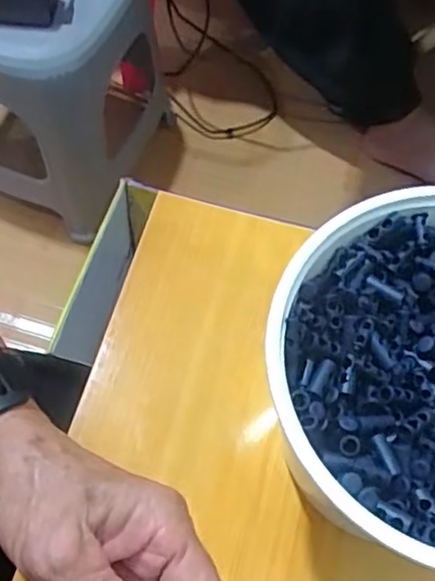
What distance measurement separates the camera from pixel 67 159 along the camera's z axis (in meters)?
0.883

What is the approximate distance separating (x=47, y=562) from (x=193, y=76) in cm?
101.4

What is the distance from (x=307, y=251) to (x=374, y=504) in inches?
4.23

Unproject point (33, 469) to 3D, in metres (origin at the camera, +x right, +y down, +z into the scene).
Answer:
(-0.079, 0.077, 0.267)

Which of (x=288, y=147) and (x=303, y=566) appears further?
(x=288, y=147)

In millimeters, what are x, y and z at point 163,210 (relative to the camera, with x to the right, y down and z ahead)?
(-35, -51, 426)

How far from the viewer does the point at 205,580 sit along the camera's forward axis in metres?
0.267

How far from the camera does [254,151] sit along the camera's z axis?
1.123 m

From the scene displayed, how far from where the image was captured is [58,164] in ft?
2.910

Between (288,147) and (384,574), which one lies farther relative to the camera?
(288,147)

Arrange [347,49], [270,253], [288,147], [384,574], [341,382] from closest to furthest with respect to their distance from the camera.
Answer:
[341,382]
[384,574]
[270,253]
[347,49]
[288,147]

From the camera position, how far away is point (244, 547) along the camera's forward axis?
1.082 ft

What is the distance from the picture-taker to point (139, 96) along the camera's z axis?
1159mm

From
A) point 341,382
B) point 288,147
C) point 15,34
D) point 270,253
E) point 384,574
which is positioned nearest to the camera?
point 341,382

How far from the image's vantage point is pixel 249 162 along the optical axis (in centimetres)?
113.0

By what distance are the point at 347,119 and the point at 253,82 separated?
17.4cm

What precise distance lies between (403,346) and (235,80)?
0.955 meters

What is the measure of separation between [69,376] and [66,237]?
56.1 cm

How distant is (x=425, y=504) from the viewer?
24.6 centimetres

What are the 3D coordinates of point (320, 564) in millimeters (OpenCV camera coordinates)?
(55, 144, 327)

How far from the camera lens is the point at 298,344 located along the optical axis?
0.267 meters

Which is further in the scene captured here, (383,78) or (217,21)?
(217,21)

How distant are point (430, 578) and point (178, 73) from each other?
0.989 meters
